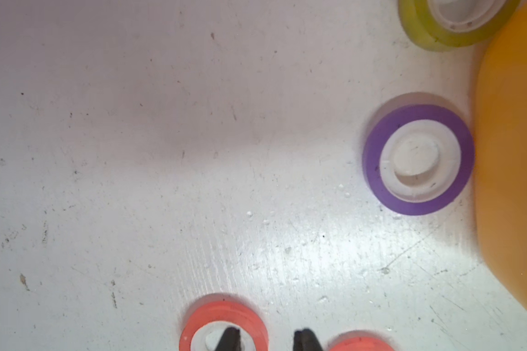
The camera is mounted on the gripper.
Looking through the wrist camera, on which side of the gripper would you not find the purple roll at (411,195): right or left?
=> left
Would the purple roll be right of centre in a horizontally flipped copy of this image?
=> no
